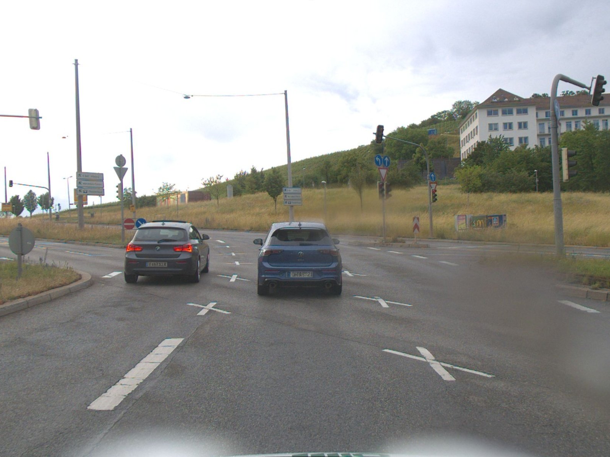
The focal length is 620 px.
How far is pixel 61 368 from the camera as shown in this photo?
21.8ft

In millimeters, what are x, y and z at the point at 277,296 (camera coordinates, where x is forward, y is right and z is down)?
(12596, -561, 1333)

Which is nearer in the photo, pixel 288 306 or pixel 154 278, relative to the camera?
pixel 288 306

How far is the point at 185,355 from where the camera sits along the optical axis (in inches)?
288

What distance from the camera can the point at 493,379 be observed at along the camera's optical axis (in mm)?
6248

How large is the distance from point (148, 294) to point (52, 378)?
7.05 m

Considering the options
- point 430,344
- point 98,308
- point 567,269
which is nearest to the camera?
point 430,344

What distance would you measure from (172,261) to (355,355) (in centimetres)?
766

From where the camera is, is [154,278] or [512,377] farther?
[154,278]

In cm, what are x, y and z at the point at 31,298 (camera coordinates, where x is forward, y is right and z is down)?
(1126, -498, 121)

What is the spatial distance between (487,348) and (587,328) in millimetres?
2333

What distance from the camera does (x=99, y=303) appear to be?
1160 centimetres

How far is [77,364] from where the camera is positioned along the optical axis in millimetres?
6875

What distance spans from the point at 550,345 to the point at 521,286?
6125 millimetres

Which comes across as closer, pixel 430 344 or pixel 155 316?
pixel 430 344

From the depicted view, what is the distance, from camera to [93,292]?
13258 millimetres

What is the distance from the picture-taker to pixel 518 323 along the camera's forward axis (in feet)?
31.3

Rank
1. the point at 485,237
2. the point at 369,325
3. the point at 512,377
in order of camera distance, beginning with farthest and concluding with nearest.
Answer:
1. the point at 485,237
2. the point at 369,325
3. the point at 512,377

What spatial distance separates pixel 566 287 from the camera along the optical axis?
12663 mm

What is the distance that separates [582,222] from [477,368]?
99.7 ft

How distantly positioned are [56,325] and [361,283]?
7.43 meters

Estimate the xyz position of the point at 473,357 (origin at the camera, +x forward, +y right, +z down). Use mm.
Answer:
(7187, 1971, 1433)

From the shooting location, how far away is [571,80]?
751 inches
